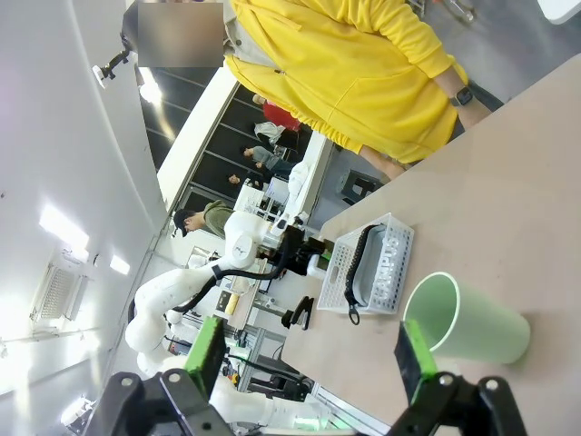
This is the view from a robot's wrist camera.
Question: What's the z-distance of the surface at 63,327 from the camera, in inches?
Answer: 107.3 in.

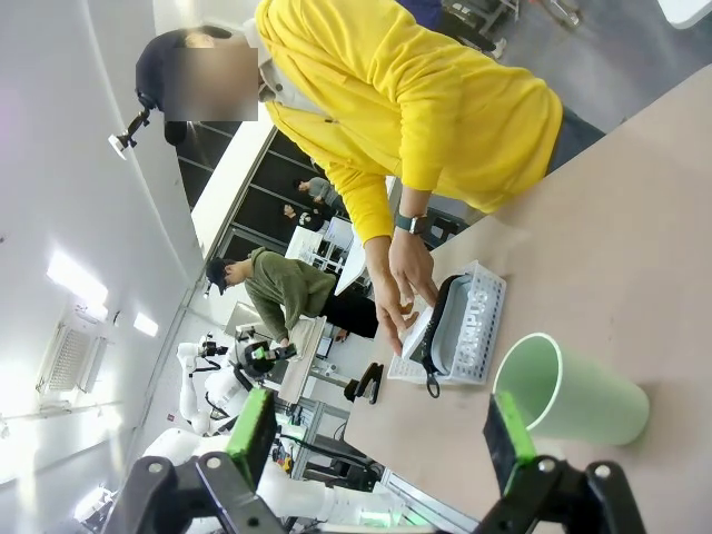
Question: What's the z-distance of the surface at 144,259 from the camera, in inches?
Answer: 134.7 in.

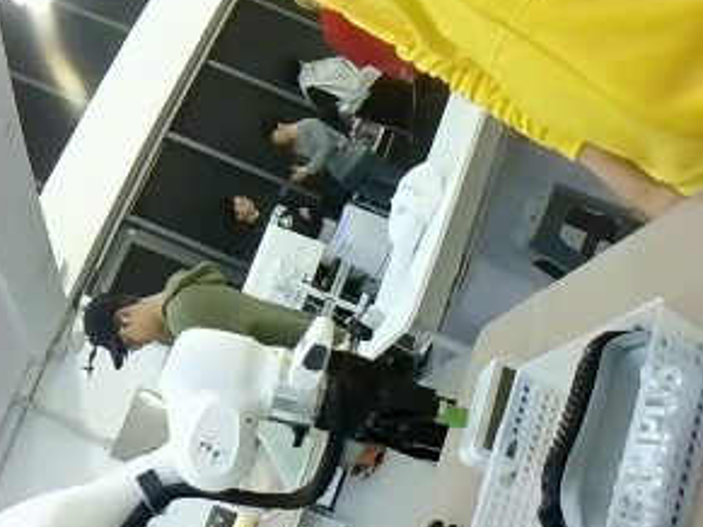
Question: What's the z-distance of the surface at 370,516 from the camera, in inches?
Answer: 185.5 in.

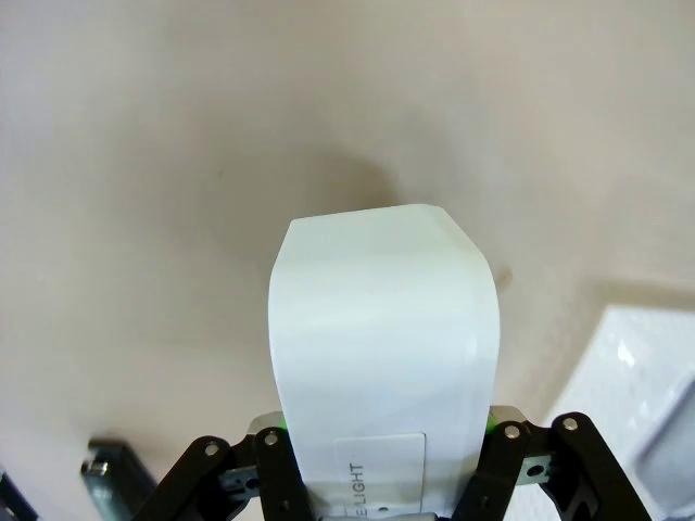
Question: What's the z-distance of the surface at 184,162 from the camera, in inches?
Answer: 5.6 in.

